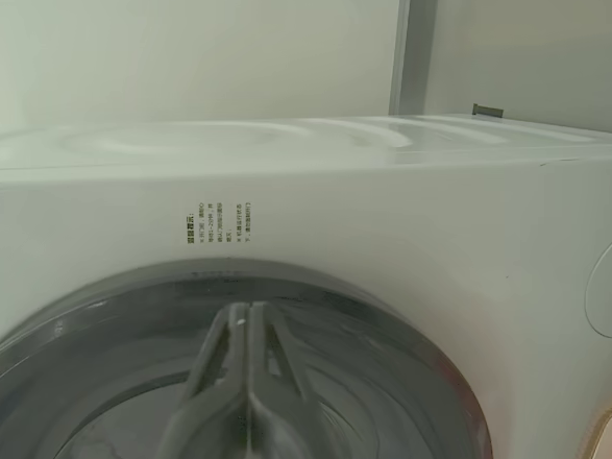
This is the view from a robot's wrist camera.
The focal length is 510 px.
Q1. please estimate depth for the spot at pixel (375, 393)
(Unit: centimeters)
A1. 41.8 centimeters.

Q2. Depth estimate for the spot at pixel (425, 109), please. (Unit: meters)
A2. Close to 1.120 meters.

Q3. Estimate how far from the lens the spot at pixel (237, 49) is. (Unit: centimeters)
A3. 93.9 centimeters from the camera.

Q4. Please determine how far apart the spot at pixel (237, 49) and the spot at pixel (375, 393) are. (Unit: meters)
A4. The distance is about 0.706 meters.

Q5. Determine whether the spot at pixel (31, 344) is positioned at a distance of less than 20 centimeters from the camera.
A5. No.

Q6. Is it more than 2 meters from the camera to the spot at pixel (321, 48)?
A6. No.

